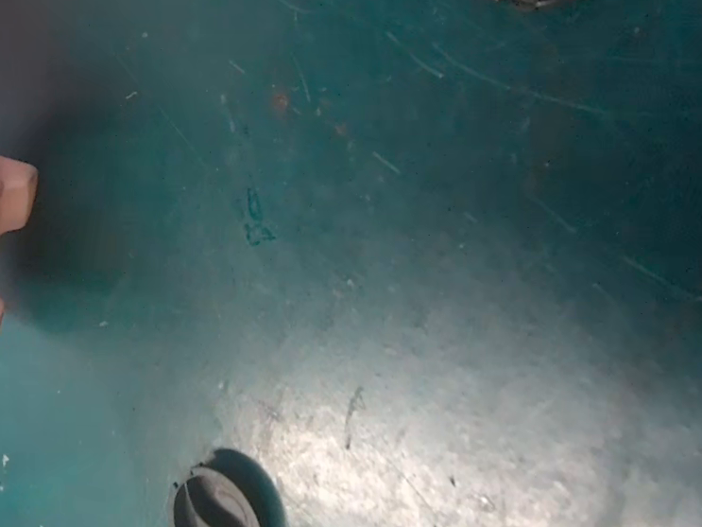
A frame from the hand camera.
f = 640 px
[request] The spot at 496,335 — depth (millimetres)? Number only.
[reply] 162
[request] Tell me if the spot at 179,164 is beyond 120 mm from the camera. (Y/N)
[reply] Y
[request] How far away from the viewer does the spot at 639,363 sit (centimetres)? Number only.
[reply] 15
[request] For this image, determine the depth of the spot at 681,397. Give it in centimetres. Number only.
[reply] 15
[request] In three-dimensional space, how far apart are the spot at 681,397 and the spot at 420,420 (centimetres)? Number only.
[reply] 5
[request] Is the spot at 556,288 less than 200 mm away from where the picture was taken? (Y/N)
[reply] Y
